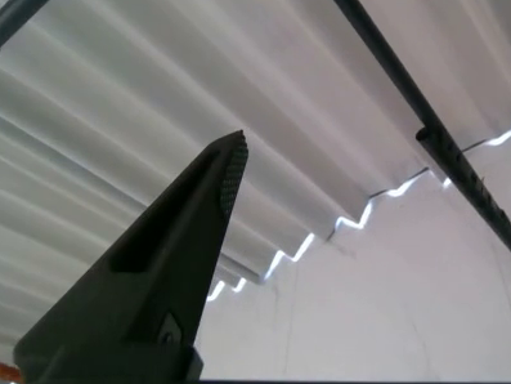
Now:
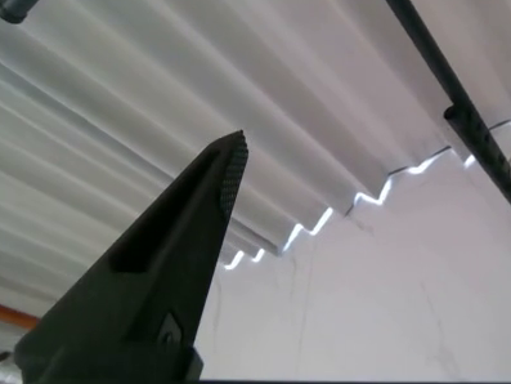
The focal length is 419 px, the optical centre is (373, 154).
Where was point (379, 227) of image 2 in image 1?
[360, 250]
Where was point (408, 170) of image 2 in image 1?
[388, 193]
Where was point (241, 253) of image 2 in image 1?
[222, 283]
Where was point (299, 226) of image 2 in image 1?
[280, 253]
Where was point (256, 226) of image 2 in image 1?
[238, 255]
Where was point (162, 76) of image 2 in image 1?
[139, 107]
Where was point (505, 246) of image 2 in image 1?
[486, 265]
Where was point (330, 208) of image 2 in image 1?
[311, 233]
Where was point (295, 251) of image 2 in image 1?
[277, 279]
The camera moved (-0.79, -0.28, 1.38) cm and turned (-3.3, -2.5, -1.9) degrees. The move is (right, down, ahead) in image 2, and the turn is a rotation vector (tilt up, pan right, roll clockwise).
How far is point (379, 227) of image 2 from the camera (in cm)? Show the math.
Match in image 1: (360, 250)
Lens distortion: small
With the camera's turn undone = (360, 250) rotated by (3.3, 2.5, 1.9) degrees = (376, 225)
Parallax in x = 376 - 379 = -3 px, too small to triangulate
Depth by eye ≈ 158.0 cm
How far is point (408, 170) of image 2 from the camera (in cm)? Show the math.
Match in image 1: (388, 193)
Lens distortion: small
With the camera's turn undone = (388, 193) rotated by (3.3, 2.5, 1.9) degrees = (405, 170)
Parallax in x = 405 - 408 = -3 px, too small to triangulate
Depth by eye ≈ 168.3 cm
